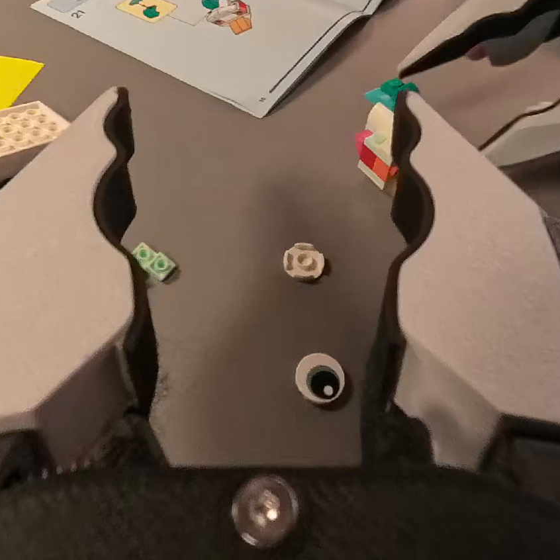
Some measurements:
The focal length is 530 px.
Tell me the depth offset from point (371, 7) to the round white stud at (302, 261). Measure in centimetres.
-10.2 centimeters
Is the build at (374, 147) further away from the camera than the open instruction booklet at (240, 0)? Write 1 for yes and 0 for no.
0
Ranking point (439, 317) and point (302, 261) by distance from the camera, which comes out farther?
point (302, 261)
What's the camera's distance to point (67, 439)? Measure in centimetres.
7.1 centimeters
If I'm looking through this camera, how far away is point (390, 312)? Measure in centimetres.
8.1 centimeters
